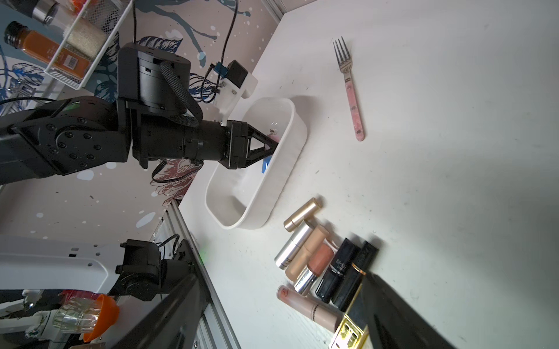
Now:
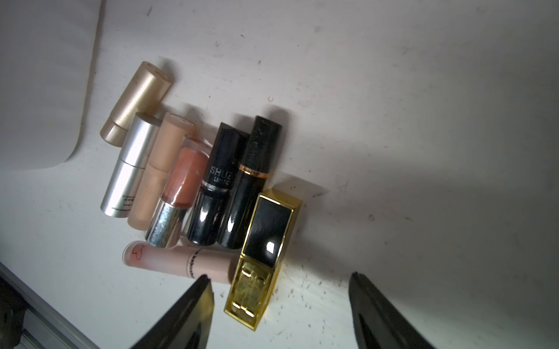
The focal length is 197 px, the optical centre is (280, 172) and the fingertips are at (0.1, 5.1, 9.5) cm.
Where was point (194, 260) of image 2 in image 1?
[316, 309]
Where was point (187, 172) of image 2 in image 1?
[323, 257]
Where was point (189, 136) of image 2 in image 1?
[326, 238]
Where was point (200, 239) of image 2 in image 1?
[322, 297]
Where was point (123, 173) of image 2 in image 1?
[290, 246]
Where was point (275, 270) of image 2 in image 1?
[364, 334]
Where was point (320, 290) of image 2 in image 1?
out of view
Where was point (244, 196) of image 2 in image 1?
[352, 282]
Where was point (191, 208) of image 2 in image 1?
[320, 277]
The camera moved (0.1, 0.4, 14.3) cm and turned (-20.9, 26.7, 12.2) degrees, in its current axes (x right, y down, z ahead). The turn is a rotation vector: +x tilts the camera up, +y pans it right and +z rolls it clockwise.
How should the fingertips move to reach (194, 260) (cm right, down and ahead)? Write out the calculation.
Same point in image 1: (316, 309)
Lens distortion: small
Corrected for the turn = (316, 309) rotated by (20.9, -26.7, -12.2) degrees = (241, 221)
Parallax in x = 241 - 194 = 47 px
Pixels from centre = 241 - 280 = -39 px
Depth = (focal length * move right - pixels from centre * move ahead) / parallax = (197 * 0.1 - (-39) * 14.3) / 47 = (19.7 - (-557.7)) / 47 = 577.4 / 47 = 12.3 cm
Right of the camera ~ -5.4 cm
Down from the camera ~ 5.1 cm
From the fingertips = (right, down, depth) - fingertips = (-5.4, 5.1, 12.3) - (0.1, 5.1, 9.5) = (-5.5, 0.0, 2.8) cm
Between the fingers? no
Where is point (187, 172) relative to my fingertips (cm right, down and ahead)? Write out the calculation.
Same point in image 1: (323, 257)
Lens distortion: small
Corrected for the turn = (323, 257) rotated by (20.9, -26.7, -12.2) degrees = (238, 179)
Parallax in x = 238 - 187 = 51 px
Pixels from centre = 238 - 280 = -42 px
Depth = (focal length * move right - pixels from centre * move ahead) / parallax = (197 * 0.1 - (-42) * 14.3) / 51 = (19.7 - (-600.6)) / 51 = 620.3 / 51 = 12.2 cm
Right of the camera = (x - centre x) * depth / focal length = (187 - 280) * 12.2 / 197 = -5.8 cm
Down from the camera = (y - centre y) * depth / focal length = (172 - 172) * 12.2 / 197 = 0.0 cm
From the fingertips = (right, down, depth) - fingertips = (-5.8, 0.0, 12.2) - (0.1, 5.1, 9.5) = (-5.9, -5.1, 2.7) cm
Between the fingers? no
